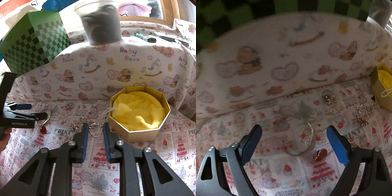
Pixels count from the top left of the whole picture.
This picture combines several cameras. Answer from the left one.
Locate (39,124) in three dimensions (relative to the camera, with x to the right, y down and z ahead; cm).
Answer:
(-17.9, 8.0, 22.9)

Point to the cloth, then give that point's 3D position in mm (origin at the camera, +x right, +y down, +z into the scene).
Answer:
[140,108], at (91, 21, 183)

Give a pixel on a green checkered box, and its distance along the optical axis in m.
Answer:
(36, 40), 0.125 m

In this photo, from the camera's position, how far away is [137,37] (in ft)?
0.566

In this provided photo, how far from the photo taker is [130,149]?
0.066 meters

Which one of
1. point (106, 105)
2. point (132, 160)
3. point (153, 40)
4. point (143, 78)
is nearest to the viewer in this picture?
point (132, 160)

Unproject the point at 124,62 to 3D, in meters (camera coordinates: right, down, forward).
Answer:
(0.051, -0.068, 0.162)

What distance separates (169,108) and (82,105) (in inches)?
8.30

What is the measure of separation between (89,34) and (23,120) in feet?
0.701

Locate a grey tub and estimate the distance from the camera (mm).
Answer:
(101,25), 135 mm

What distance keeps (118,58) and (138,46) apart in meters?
0.045

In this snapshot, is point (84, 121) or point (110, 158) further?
point (84, 121)

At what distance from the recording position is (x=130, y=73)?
181 millimetres

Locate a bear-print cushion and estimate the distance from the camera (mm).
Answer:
[111,67], 181 mm

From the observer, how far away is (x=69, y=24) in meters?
0.228

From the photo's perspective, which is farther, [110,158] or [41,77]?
[41,77]

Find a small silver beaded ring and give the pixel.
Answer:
[95,130]

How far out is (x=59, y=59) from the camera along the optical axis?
18.0cm

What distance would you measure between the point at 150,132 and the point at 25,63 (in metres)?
0.299

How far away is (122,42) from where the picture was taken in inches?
5.96

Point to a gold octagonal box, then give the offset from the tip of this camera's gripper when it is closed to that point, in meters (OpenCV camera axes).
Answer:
(135, 132), offset (0.059, 0.011, -0.004)

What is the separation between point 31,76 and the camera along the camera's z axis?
22.3cm

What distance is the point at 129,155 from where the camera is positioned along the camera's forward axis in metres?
0.059
